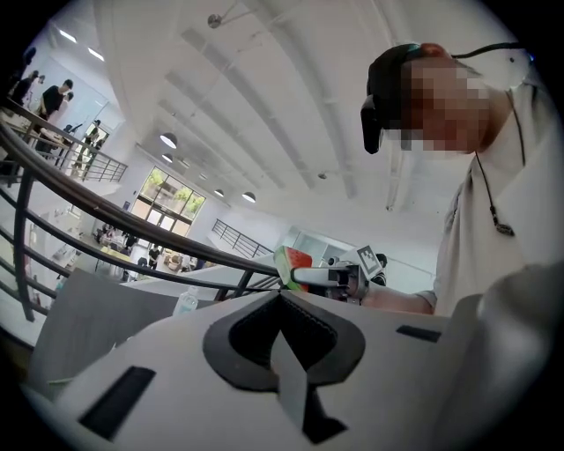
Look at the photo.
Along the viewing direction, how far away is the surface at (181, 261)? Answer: approximately 5774 mm
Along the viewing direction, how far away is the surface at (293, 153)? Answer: approximately 3572 mm
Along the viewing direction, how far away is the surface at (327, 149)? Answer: approximately 2833 mm
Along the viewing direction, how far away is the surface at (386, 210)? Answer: approximately 3096 mm
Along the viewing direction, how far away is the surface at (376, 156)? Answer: approximately 2163 mm
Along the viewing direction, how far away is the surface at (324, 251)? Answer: approximately 5430 mm
